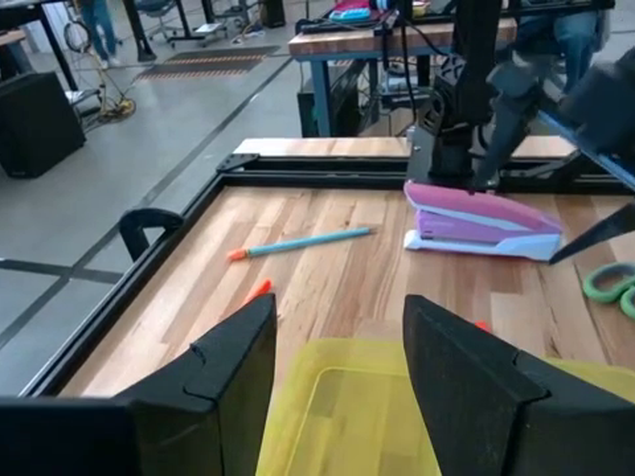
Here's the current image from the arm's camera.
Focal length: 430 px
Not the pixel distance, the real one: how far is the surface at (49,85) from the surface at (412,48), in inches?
119.0in

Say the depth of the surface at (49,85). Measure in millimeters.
3239mm

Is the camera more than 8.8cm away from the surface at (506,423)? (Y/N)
N

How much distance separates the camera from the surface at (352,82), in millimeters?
2144mm

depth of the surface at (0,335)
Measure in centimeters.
180.3cm

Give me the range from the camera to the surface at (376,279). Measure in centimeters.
49.3cm

